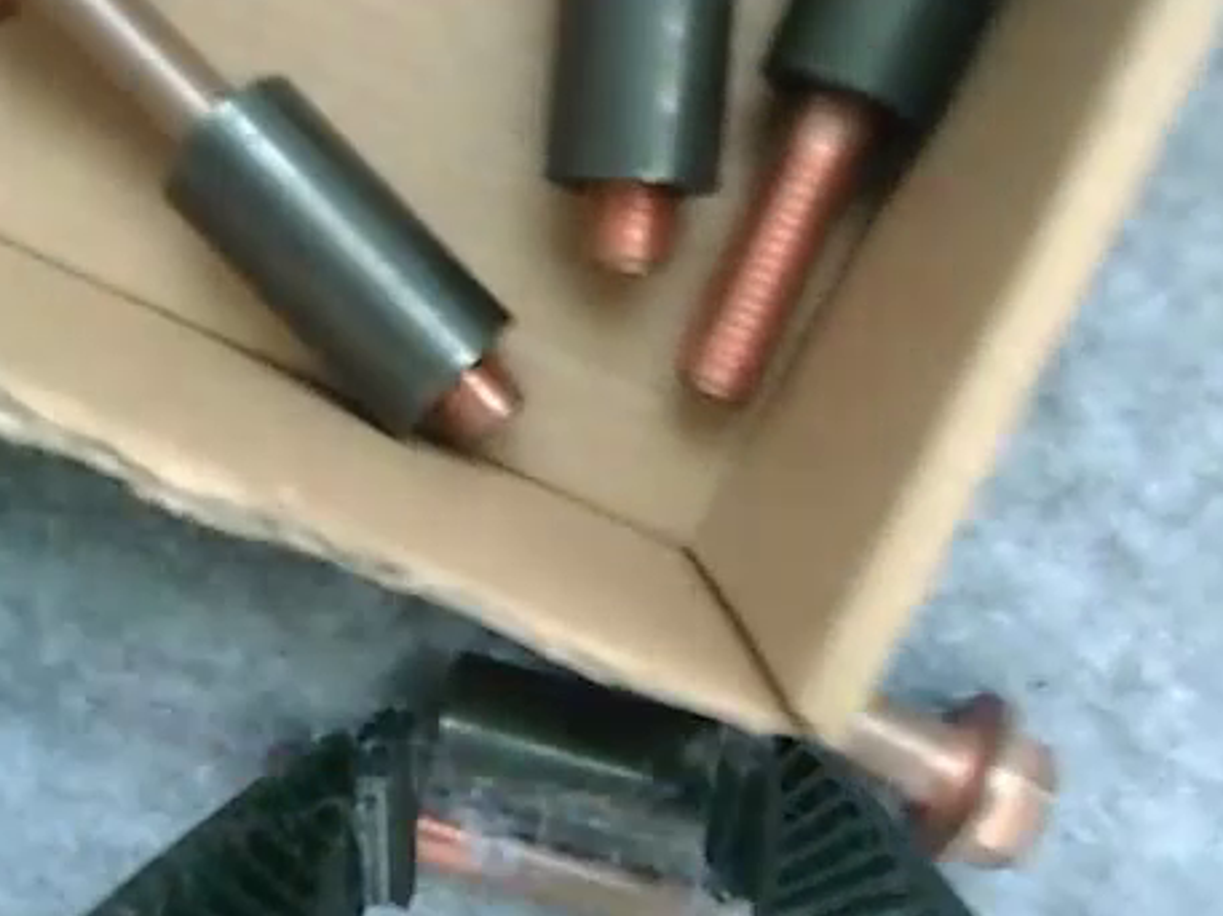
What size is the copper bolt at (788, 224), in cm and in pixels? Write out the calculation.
Actual size ~ 3.2 cm
Endpoints: (707, 397), (849, 97)
Size in pixels = sqrt((849 - 707)**2 + (397 - 97)**2) = 332 px
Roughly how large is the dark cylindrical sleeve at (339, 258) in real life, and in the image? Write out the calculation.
Actual size ~ 3.4 cm
Endpoints: (209, 118), (453, 381)
Size in pixels = sqrt((453 - 209)**2 + (381 - 118)**2) = 359 px
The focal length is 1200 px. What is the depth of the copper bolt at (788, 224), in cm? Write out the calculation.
Distance from the camera = focal length * actual size / size in pixels = 1200 * 3.2 / 332 = 11.6 cm
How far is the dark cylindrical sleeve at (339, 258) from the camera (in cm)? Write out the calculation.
Distance from the camera = focal length * actual size / size in pixels = 1200 * 3.4 / 359 = 11.4 cm
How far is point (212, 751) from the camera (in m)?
0.147
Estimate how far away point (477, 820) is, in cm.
13.8
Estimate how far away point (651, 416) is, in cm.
13.5
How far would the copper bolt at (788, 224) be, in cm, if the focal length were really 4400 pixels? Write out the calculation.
Distance from the camera = focal length * actual size / size in pixels = 4400 * 3.2 / 332 = 42.4 cm
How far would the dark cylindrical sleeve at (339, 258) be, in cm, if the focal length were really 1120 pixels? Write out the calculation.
Distance from the camera = focal length * actual size / size in pixels = 1120 * 3.4 / 359 = 10.6 cm
